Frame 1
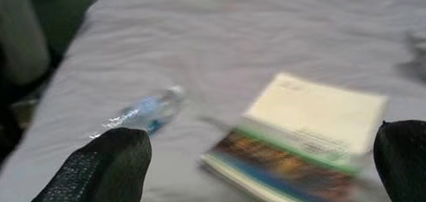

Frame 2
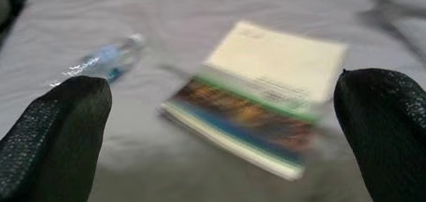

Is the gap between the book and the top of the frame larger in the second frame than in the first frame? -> no
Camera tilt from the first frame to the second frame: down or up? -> down
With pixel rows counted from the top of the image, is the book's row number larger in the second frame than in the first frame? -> no
